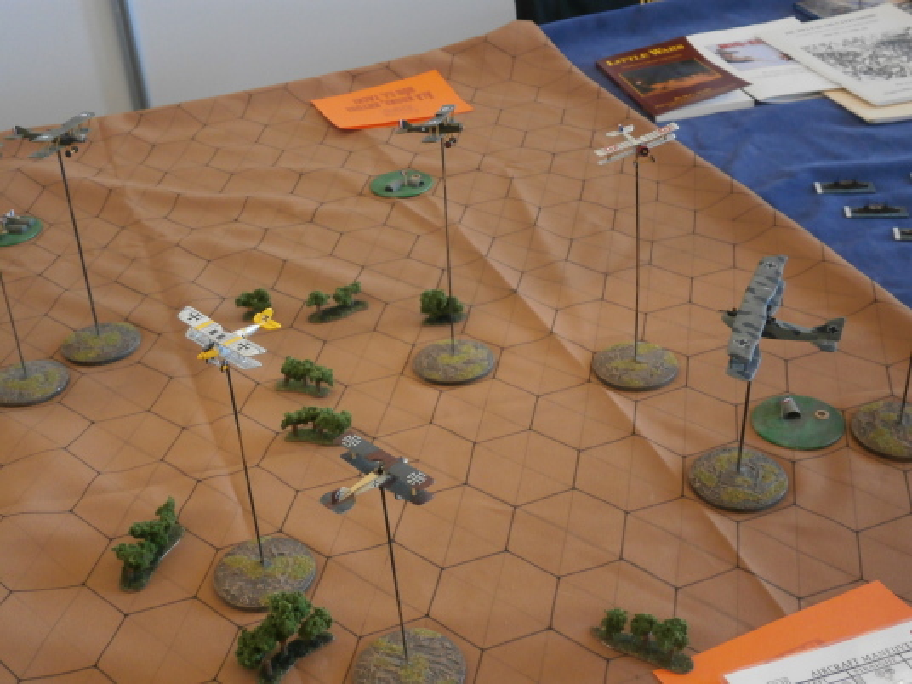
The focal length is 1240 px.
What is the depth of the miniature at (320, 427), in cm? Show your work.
Edges: (281, 421), (349, 429)
True span: about 4.9 cm
Span in the image = sqrt((349 - 281)^2 + (429 - 421)^2) = 68 px
Distance = focal length * true span / span in the image = 1240 * 4.9 / 68 = 89.4 cm
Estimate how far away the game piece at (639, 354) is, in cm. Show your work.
Edges: (632, 125), (631, 391)
True span: about 19.2 cm
Span in the image = sqrt((632 - 631)^2 + (391 - 125)^2) = 266 px
Distance = focal length * true span / span in the image = 1240 * 19.2 / 266 = 89.5 cm
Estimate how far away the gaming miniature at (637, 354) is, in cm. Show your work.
Edges: (632, 125), (631, 391)
True span: about 19.2 cm
Span in the image = sqrt((632 - 631)^2 + (391 - 125)^2) = 266 px
Distance = focal length * true span / span in the image = 1240 * 19.2 / 266 = 89.5 cm
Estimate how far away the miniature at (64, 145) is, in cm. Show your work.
Edges: (56, 127), (105, 364)
True span: about 19.0 cm
Span in the image = sqrt((105 - 56)^2 + (364 - 127)^2) = 242 px
Distance = focal length * true span / span in the image = 1240 * 19.0 / 242 = 97.4 cm
